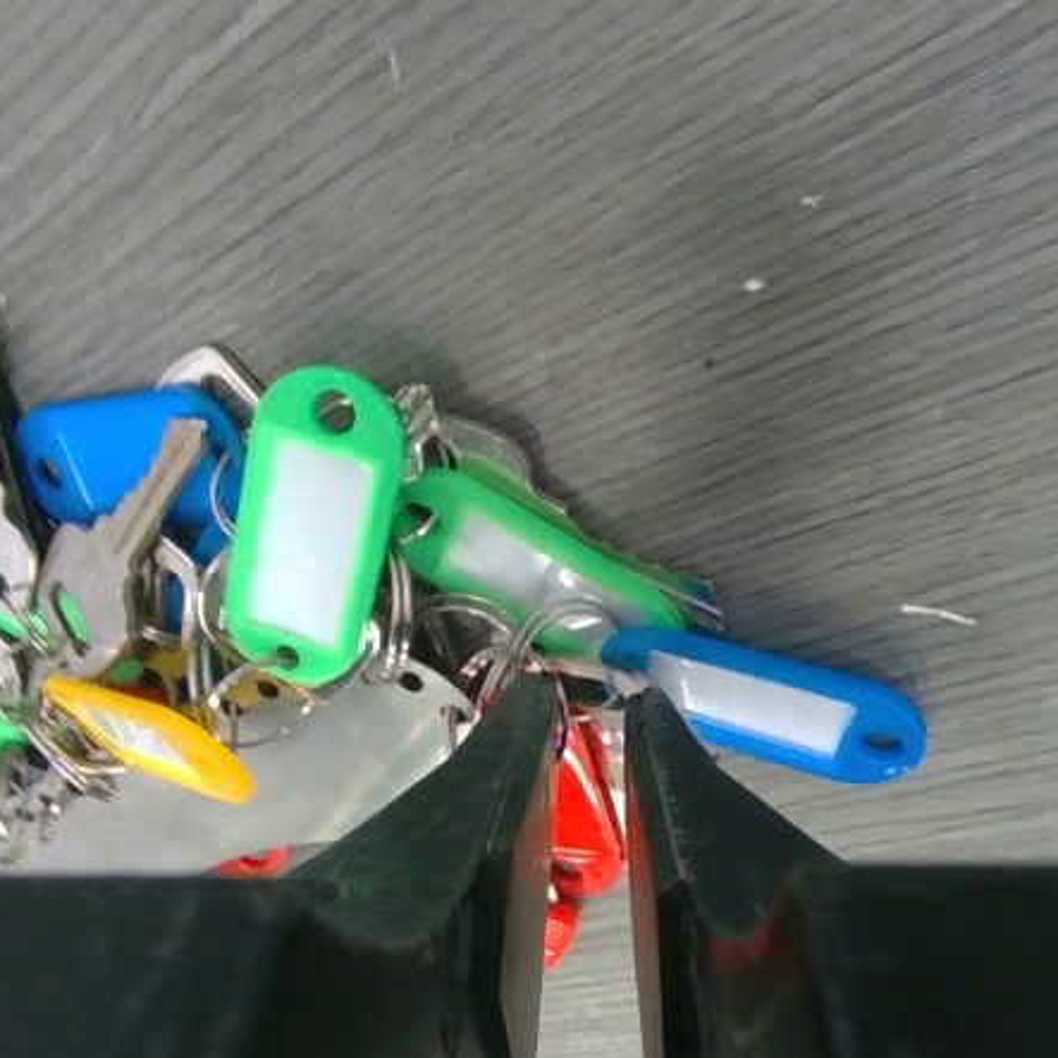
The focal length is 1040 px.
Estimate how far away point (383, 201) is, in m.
0.14
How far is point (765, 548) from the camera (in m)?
0.14
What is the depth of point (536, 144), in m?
0.12
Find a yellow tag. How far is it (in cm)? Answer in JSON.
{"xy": [146, 734], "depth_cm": 15.7}
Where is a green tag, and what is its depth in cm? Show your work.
Position in the image: (306, 560)
Edges: (238, 511), (388, 539)
Size in the image = sqrt((388 - 238)^2 + (539 - 511)^2) = 153 px
Physical size: about 2.2 cm
Depth = focal length * physical size / size in the image = 1040 * 2.2 / 153 = 15.0 cm
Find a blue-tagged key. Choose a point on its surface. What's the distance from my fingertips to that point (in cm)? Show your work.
Where the fingertips would meet: pixel (587, 711), depth: about 14.9 cm
Blue-tagged key: pixel (820, 722), depth: about 14.6 cm
Ahead = object depth - fingertip depth = 14.6 - 14.9 = -0.3 cm
Right of the fingertips: about 3.3 cm
Down from the fingertips: about 0.1 cm
Distance = sqrt(ahead^2 + right^2 + down^2) = sqrt((-0.3)^2 + 3.3^2 + 0.1^2) = 3.3 cm
